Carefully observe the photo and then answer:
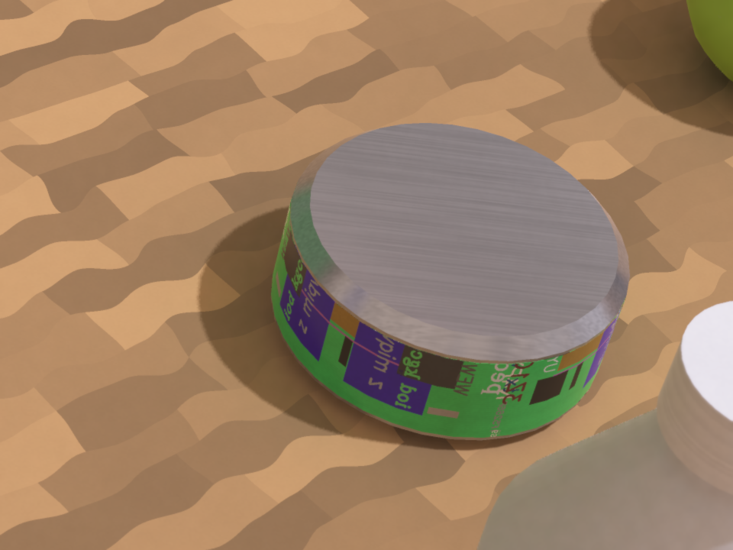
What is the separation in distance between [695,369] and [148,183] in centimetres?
28.7

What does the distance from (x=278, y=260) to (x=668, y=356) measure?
0.106 metres

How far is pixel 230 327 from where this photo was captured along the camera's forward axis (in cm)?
57.3

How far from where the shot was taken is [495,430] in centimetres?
55.5

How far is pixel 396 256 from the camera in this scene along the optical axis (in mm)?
552

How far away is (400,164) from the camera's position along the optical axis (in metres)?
0.577

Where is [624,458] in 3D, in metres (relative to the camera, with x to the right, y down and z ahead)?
(0.040, 0.028, 0.360)

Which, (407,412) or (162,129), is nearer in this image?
(407,412)

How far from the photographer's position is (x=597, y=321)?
55.3 cm

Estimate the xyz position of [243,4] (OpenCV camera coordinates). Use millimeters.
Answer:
(-36, -78, 673)

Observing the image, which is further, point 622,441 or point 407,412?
point 407,412

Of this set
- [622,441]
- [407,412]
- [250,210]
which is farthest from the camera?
[250,210]

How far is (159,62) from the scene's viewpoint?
645 mm

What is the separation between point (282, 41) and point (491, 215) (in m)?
0.120

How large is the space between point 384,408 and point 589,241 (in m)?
0.067

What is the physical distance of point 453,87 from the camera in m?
0.664

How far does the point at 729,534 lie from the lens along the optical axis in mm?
349

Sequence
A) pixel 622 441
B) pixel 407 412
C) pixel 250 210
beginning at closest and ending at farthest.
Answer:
pixel 622 441 → pixel 407 412 → pixel 250 210

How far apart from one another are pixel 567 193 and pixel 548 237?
0.019m

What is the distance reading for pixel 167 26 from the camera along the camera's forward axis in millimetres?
658

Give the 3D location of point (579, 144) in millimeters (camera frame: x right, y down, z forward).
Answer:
(60, -37, 657)

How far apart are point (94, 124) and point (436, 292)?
0.124 metres

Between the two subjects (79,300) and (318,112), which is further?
(318,112)
